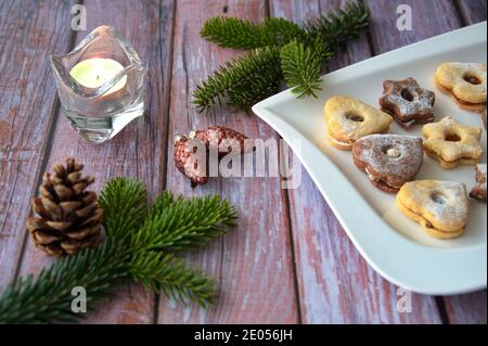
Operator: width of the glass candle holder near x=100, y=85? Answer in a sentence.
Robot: I'd put it at 6.4 centimeters.
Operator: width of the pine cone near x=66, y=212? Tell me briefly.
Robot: About 4.4 centimeters.
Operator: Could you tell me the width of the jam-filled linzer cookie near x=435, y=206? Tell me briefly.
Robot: Somewhere near 4.8 centimeters.
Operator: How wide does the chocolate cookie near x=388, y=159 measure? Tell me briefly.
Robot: Probably around 4.8 centimeters.
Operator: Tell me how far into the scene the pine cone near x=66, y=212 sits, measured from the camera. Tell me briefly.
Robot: 61.8 centimeters, roughly.
